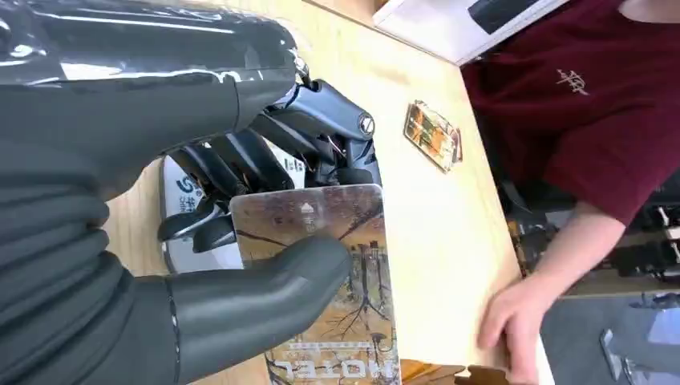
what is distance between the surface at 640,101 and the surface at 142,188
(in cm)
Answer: Around 61.2cm, point to point.
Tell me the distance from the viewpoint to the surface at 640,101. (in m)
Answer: About 0.474m.
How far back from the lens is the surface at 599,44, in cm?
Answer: It's about 50.6cm away.
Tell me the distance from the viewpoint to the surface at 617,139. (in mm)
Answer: Around 482mm.
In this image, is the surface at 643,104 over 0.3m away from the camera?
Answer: Yes
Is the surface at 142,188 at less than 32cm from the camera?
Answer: Yes
